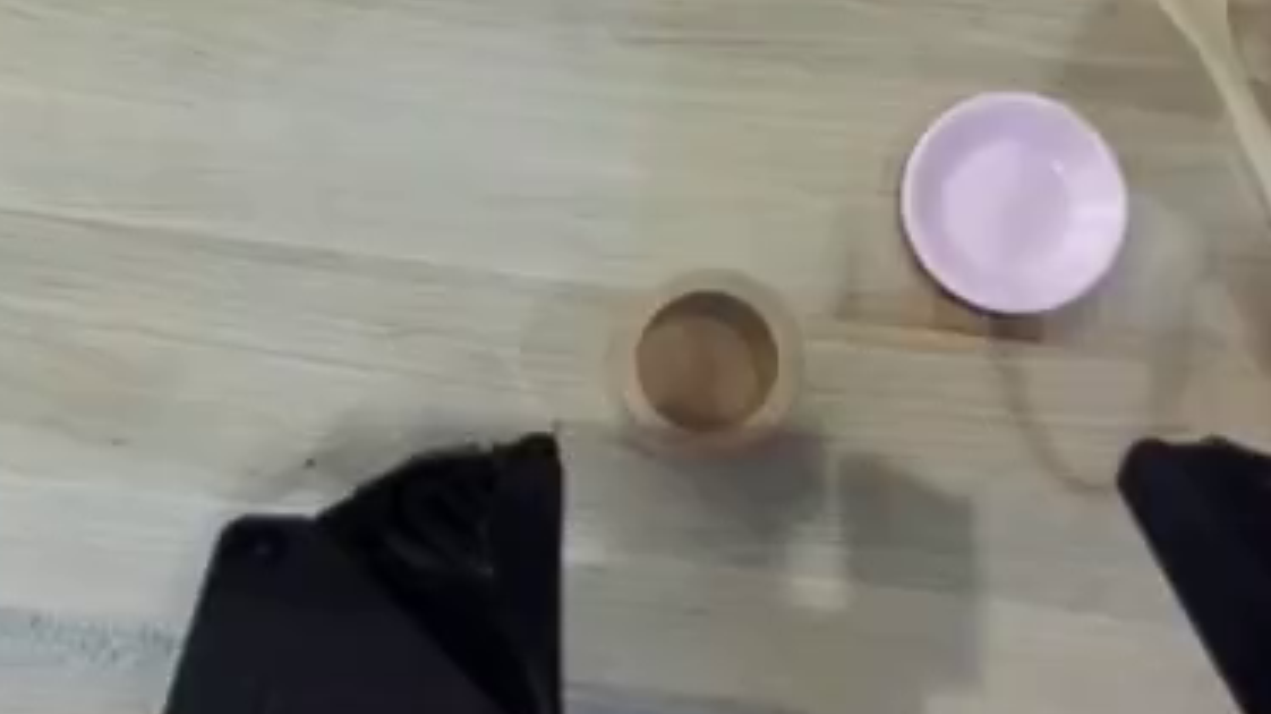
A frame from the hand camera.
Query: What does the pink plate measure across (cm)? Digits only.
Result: 7.9
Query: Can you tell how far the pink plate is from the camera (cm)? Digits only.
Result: 44.1
